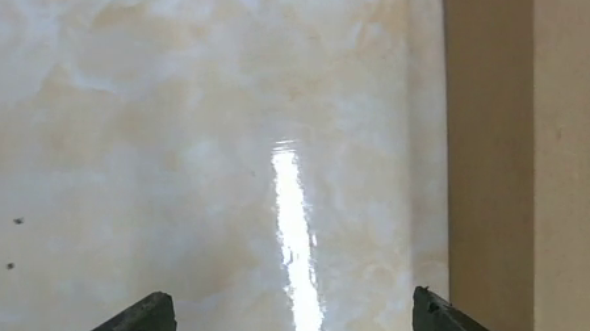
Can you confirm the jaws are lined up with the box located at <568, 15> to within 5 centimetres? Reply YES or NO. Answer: NO.
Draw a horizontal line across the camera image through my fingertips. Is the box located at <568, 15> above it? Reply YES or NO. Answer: YES.
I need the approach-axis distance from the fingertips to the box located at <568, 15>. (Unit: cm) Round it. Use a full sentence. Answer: Projected onto the approach axis, the distance from the fingertips to the box located at <568, 15> comes to 11 centimetres.
